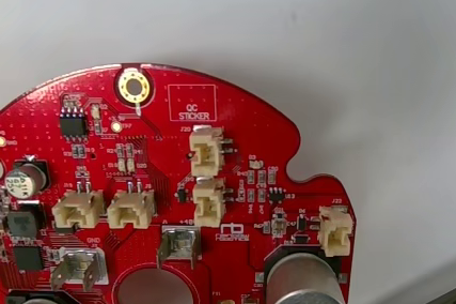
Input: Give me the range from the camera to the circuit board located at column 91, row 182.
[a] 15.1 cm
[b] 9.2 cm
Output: b
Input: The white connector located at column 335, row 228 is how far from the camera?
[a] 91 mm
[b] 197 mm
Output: a
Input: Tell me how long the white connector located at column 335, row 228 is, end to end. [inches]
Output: 0.4 in
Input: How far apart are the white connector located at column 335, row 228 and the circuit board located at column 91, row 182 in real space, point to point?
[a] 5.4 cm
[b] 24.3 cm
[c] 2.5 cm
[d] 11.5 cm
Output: a
